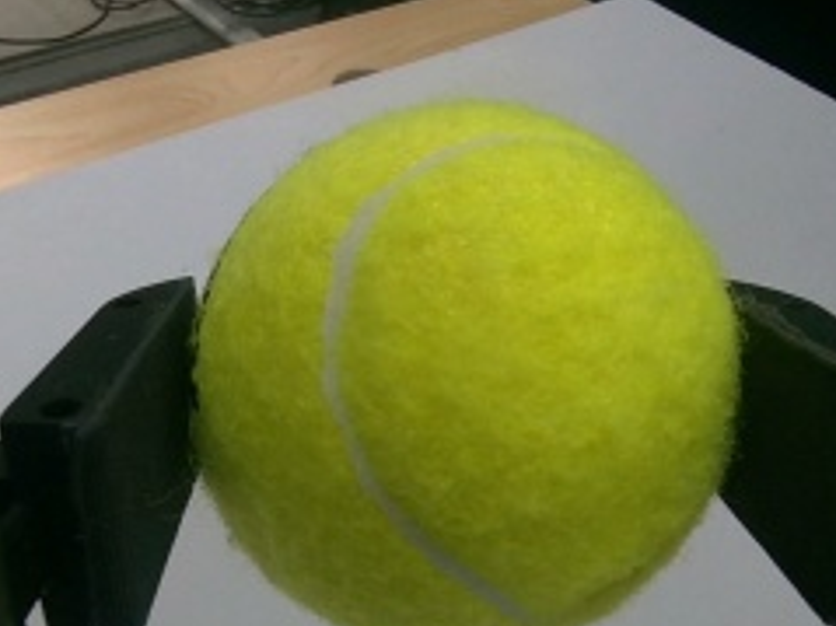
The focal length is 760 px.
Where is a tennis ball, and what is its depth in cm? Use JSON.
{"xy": [466, 330], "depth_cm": 7.9}
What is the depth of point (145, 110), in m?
0.440
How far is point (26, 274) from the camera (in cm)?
31.1
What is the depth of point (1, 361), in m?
0.280
